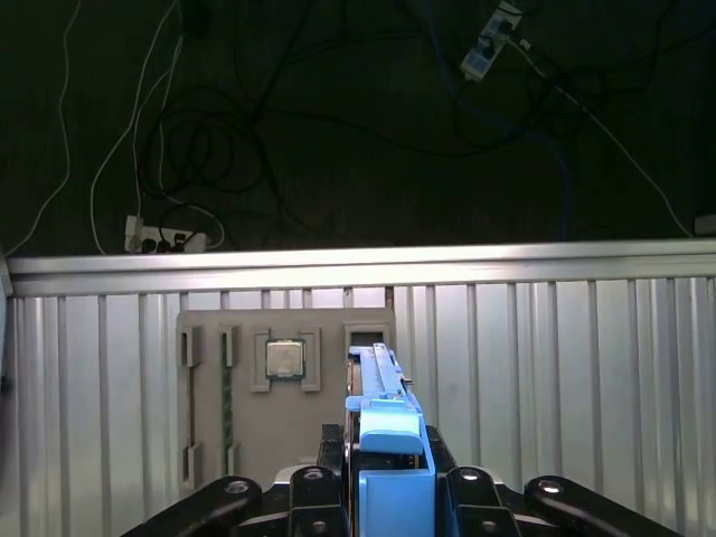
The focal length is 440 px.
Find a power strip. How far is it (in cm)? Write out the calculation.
Position in the image: (142, 239)
Edge pixels: (125, 234), (206, 234)
Span in the image = 206 - 125 = 81 px
Actual span ≈ 21.9 cm
Depth = focal length × actual span / span in the image = 440 × 21.9 / 81 = 119.0 cm
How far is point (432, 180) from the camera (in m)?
1.286
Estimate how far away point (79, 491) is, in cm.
42.4
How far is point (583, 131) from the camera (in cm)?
129.1
